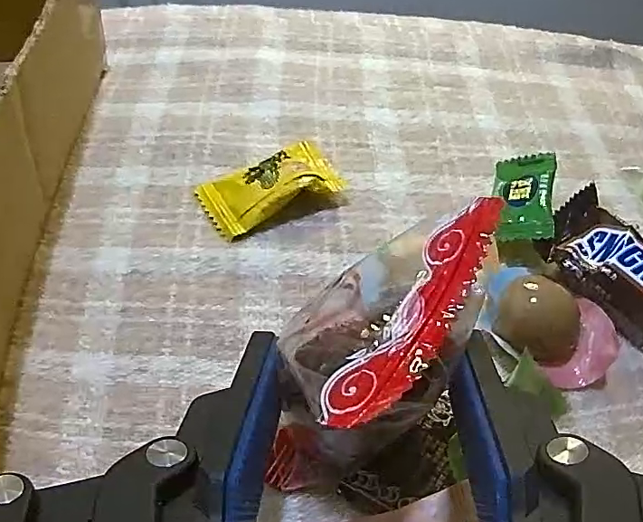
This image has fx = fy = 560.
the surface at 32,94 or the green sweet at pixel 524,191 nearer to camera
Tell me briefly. That's the surface at 32,94.
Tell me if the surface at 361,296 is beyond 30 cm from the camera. Nope.
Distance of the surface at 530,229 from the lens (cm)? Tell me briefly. 17.5 cm, roughly.
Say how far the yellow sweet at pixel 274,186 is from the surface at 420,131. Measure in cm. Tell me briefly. Around 7.3 cm, point to point.
